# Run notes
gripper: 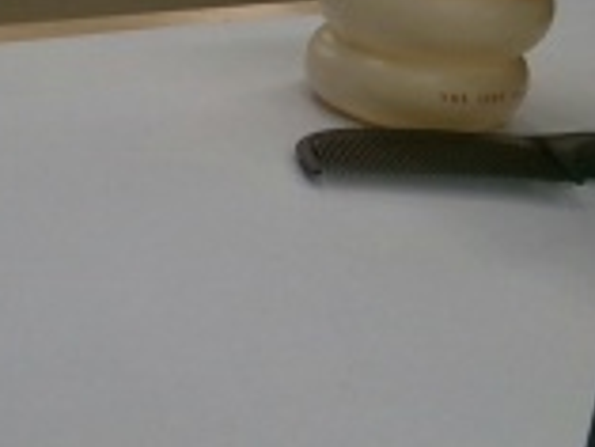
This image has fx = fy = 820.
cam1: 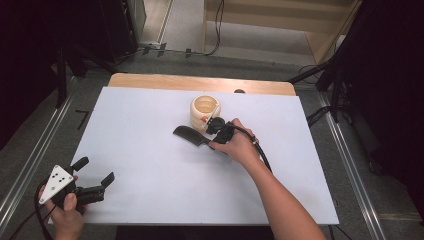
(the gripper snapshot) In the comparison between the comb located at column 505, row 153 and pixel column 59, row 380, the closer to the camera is pixel column 59, row 380.
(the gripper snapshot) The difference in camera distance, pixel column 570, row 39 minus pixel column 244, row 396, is 0.381m.
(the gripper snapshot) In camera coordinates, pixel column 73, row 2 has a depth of 1.672m.
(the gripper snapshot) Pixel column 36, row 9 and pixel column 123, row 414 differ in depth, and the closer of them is pixel column 123, row 414.
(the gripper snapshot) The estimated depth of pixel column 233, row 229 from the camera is 0.296m.
